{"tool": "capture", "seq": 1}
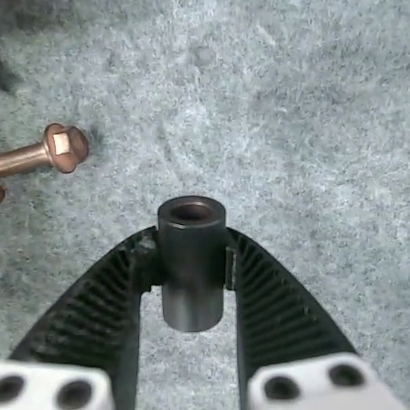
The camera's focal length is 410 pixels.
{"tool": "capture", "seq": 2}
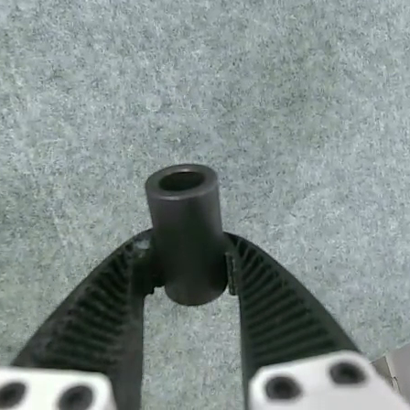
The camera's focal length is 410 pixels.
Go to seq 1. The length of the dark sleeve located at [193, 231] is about 43 mm.
